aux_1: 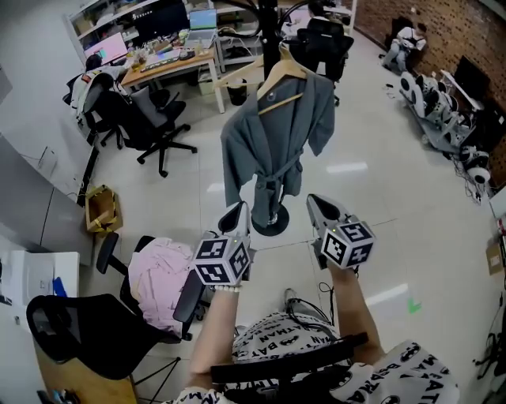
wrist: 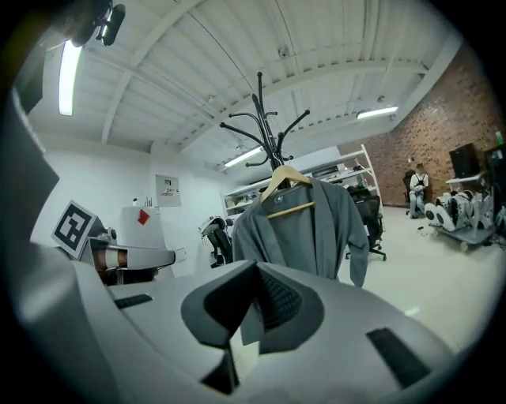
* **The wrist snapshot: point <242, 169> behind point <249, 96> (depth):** 252 cm.
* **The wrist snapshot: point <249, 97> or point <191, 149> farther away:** Point <191, 149>.
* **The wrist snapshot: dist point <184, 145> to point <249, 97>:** 158 cm.
